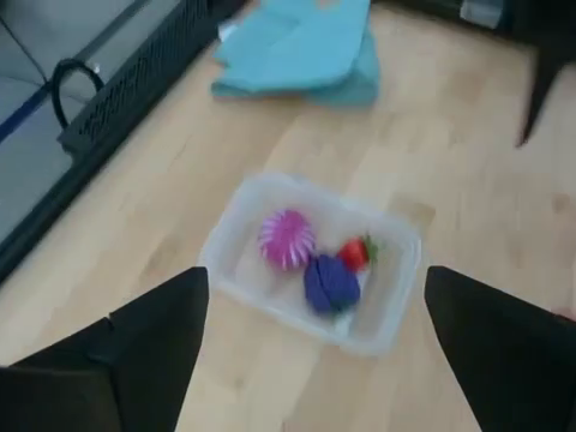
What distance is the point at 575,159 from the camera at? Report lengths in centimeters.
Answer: Around 44.1 centimeters
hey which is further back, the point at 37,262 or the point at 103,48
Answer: The point at 103,48
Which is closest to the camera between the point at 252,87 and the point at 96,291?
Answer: The point at 96,291
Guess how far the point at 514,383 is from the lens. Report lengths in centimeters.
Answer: Around 7.2 centimeters
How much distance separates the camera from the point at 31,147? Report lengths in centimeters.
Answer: Around 153.6 centimeters
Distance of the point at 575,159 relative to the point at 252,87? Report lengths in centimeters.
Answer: Around 38.1 centimeters
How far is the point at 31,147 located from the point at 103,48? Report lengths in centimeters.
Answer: Around 58.7 centimeters
